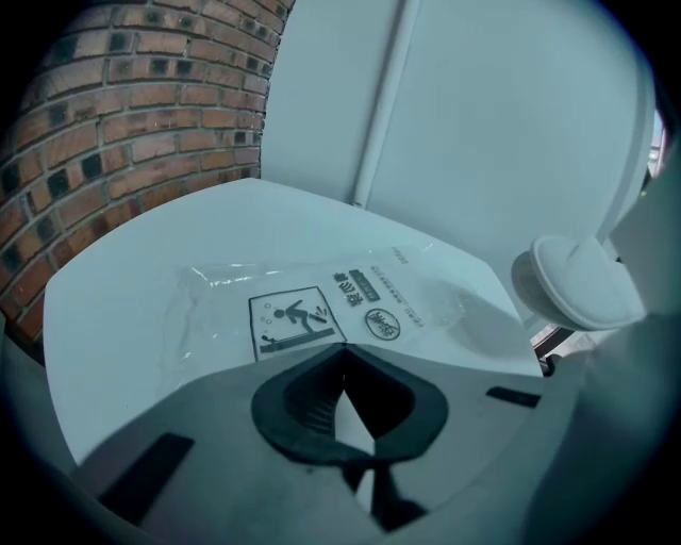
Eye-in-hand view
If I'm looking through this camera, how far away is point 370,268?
23.0 centimetres.

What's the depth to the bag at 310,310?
15.4 centimetres.

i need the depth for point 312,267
20.1 centimetres.

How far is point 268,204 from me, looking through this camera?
32.0 centimetres.

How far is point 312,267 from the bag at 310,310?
6.4 centimetres.

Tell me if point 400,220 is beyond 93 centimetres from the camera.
No.

